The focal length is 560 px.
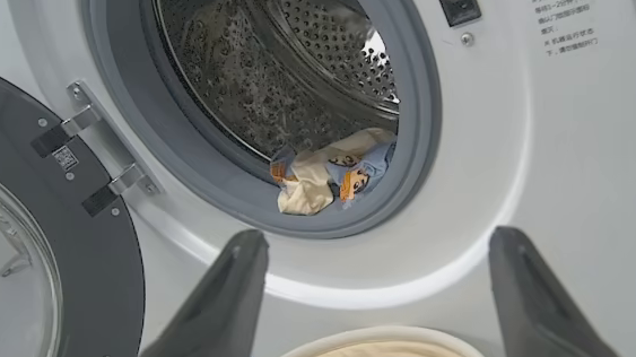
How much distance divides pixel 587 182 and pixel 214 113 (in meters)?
0.399

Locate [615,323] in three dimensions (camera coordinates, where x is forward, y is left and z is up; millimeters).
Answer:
(410, -229, -113)

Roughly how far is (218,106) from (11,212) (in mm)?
222

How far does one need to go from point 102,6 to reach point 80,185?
0.177 metres

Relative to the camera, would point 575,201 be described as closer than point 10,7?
Yes

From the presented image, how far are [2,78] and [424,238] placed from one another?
1.337 feet

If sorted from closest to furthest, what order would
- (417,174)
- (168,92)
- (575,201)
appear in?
(575,201) < (417,174) < (168,92)

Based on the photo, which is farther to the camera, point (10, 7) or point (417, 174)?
point (10, 7)

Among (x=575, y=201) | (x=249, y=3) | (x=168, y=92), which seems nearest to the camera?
(x=575, y=201)

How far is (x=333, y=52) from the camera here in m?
0.809

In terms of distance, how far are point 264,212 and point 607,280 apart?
0.319 metres

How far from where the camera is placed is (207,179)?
0.574 metres

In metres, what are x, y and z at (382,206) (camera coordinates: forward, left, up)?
(0.480, -0.055, -0.024)

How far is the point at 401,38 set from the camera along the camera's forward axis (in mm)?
369

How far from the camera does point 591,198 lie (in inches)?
13.95

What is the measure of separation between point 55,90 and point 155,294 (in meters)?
0.283

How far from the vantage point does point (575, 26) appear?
29.7 cm

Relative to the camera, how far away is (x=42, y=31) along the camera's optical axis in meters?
0.544

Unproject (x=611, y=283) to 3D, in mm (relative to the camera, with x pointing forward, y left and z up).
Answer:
(387, -213, -77)

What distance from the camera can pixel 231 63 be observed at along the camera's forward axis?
78.7 cm

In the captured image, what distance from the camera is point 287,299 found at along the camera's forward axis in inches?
23.65

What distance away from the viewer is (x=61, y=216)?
547 mm
